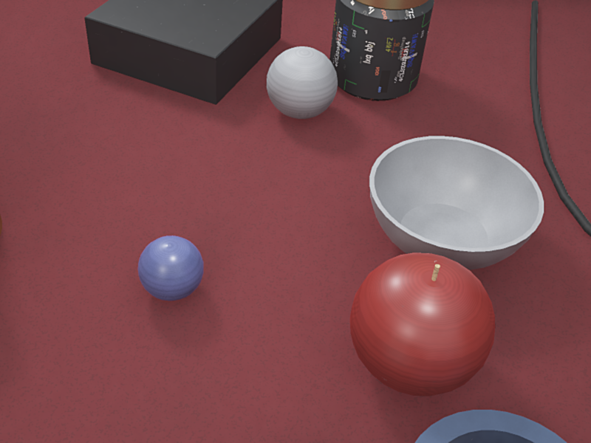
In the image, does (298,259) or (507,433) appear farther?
(298,259)

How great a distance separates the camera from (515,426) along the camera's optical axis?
39.7 centimetres

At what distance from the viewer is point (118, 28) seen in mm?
621

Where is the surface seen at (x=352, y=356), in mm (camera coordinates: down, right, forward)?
(80, 34, 453)

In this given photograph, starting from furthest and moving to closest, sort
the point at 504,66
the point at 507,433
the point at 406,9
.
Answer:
the point at 504,66
the point at 406,9
the point at 507,433

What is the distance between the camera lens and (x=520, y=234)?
502mm

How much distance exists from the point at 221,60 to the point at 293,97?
70 mm

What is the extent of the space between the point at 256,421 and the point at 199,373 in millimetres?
45

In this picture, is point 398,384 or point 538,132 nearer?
point 398,384

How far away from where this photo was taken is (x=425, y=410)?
0.429m

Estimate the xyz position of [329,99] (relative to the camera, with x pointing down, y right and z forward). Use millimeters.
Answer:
(-96, 26, 597)

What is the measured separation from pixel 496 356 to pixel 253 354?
0.146 meters

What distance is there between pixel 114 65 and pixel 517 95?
1.144 ft

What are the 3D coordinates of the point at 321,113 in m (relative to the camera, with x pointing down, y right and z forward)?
(-0.089, 0.022, 0.629)

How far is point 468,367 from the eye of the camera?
15.69 inches

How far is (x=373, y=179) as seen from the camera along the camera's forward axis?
50.1cm

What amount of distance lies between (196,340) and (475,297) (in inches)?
6.51

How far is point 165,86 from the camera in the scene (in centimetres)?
63.9

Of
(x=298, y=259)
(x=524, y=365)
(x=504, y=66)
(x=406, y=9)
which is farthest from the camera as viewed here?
(x=504, y=66)

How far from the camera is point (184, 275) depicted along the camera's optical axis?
451mm

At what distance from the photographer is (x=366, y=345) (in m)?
0.406

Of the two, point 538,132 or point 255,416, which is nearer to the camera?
point 255,416
